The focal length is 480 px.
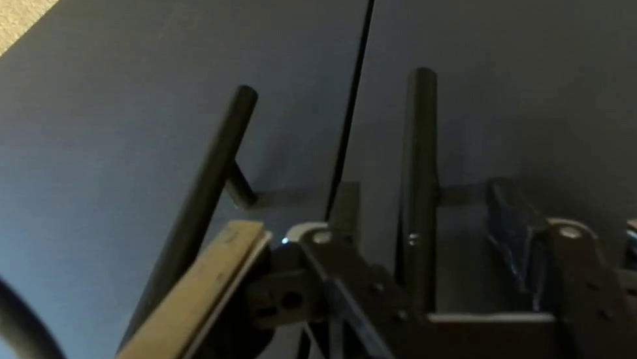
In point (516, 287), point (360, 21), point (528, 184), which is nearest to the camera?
point (516, 287)

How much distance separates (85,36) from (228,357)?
1.201ft

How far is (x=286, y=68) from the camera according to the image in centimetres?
27.7

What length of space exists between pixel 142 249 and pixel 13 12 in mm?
1028

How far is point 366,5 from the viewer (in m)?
0.303

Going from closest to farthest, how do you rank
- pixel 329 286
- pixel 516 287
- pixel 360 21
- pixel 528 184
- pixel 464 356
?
pixel 464 356, pixel 329 286, pixel 516 287, pixel 528 184, pixel 360 21

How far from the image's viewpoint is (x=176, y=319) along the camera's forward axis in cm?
9.6

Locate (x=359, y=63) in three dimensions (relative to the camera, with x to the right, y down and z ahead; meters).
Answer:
(0.022, -0.064, 0.262)

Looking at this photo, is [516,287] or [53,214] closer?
[516,287]

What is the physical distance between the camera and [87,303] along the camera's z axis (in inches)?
7.72

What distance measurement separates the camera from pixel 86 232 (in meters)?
0.226

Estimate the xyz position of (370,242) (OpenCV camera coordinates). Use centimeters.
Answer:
(2.0, 2.4, 18.0)

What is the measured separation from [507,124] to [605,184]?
0.047 metres

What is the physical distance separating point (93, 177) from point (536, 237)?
8.48 inches

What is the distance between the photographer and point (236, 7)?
0.353m

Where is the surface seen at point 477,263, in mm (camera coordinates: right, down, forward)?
(55, 29, 162)

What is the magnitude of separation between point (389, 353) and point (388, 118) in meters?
0.158

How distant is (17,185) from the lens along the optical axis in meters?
0.267

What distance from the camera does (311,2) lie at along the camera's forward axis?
0.326 meters

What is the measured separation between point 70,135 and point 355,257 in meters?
0.237

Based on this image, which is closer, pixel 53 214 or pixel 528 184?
pixel 528 184

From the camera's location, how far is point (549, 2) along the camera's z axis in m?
0.252

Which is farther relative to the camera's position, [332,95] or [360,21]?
[360,21]
